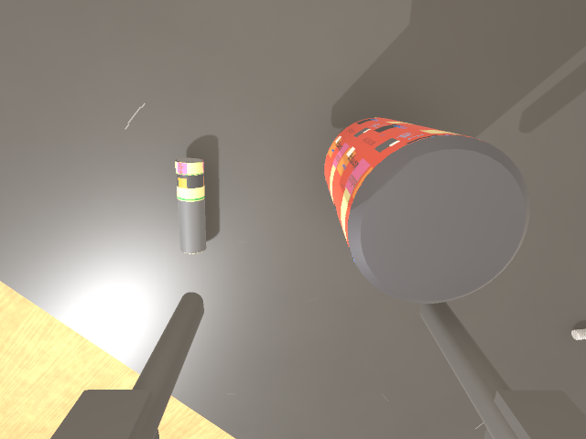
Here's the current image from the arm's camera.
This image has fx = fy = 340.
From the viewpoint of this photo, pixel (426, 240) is 12.3 cm away.
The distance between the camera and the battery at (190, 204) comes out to 22.8 cm.
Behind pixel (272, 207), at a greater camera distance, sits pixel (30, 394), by 118.6 cm.
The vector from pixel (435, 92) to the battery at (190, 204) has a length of 17.6 cm.
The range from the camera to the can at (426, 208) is 11.9 cm.
